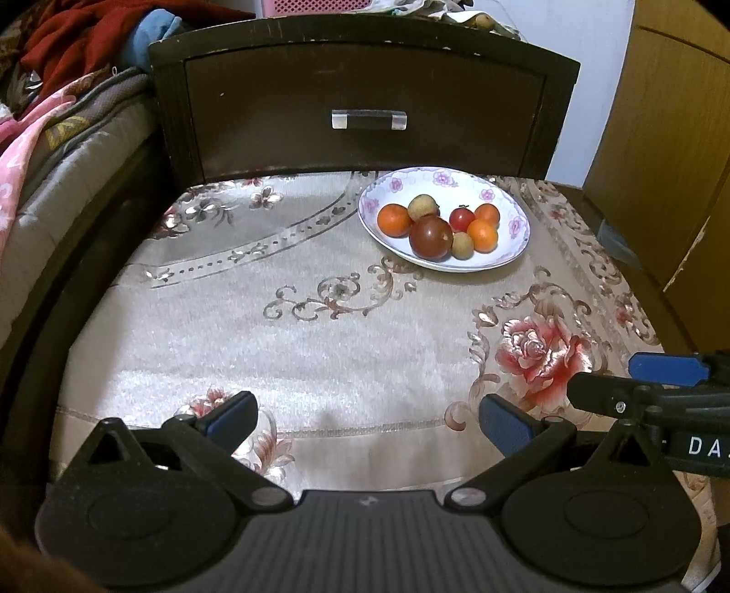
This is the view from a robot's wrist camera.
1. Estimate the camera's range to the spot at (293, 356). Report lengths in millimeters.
That's 264 millimeters.
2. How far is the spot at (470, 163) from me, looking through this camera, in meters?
0.425 meters from the camera.
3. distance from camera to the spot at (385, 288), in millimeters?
It's roughly 315 millimeters from the lens.
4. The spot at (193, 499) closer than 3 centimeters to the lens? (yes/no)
No
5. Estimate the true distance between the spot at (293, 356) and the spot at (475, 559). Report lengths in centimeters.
It's about 23.4 centimeters.
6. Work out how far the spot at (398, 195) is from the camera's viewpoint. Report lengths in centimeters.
Close to 38.6 centimeters.
